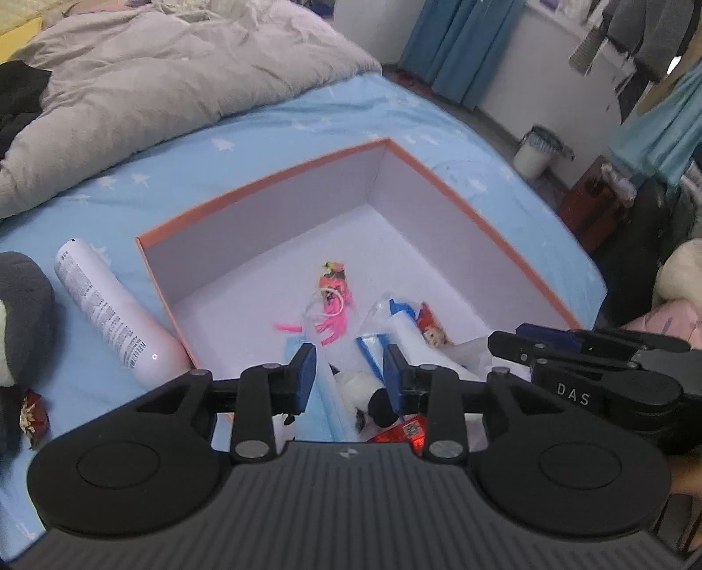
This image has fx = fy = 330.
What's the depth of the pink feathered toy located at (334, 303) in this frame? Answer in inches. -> 13.9 inches
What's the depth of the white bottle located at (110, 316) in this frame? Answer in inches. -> 9.8 inches
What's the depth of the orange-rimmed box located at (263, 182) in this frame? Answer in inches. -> 11.6 inches
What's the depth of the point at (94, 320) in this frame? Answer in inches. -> 9.7 inches
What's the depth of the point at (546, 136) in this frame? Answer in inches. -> 62.0 inches
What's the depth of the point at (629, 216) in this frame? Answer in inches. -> 42.0 inches
